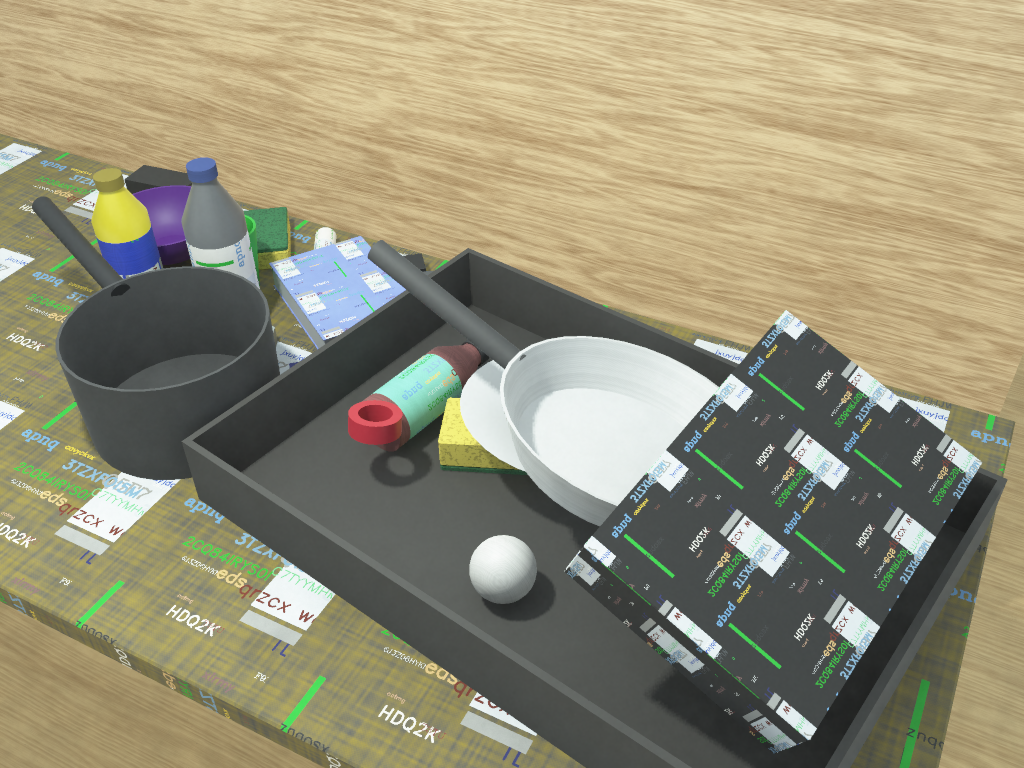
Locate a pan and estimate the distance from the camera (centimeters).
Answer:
(574, 400), 95.5 centimeters

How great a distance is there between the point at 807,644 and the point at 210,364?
2.320ft

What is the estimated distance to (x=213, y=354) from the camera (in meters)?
1.142

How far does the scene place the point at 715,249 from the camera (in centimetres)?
151.8

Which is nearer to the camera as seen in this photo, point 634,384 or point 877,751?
point 877,751

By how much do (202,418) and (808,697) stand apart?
1.916 feet

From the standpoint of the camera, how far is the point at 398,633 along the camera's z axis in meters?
0.852

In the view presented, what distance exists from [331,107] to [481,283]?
0.679 m

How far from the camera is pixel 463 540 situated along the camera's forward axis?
3.060 ft

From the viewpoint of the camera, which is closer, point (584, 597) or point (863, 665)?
point (863, 665)

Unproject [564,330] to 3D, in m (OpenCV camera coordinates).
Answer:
(0.057, -0.058, 1.130)

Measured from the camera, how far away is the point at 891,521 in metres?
0.763

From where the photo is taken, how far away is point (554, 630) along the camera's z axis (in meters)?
0.857

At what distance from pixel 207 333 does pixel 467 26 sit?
25.44 inches

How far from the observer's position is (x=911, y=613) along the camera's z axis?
865 mm

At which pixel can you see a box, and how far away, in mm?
(778, 532), 740 mm

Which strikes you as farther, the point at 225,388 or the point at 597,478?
the point at 225,388

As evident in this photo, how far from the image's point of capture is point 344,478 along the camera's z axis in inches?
39.15

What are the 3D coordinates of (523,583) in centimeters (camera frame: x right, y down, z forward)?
(0.9, 16.3, 84.9)
